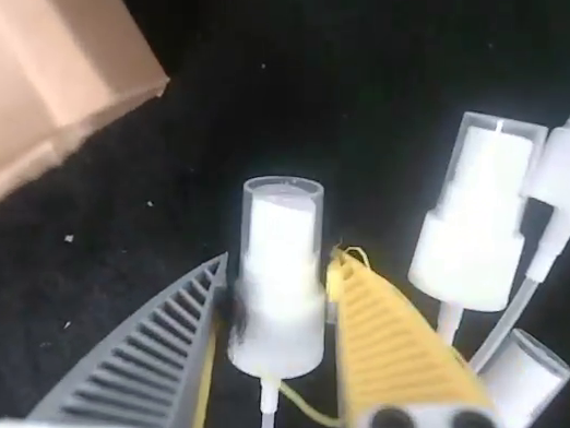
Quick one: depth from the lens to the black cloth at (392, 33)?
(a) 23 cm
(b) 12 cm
b
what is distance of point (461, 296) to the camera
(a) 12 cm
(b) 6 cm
a
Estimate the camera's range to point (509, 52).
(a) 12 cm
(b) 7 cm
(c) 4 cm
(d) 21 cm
a
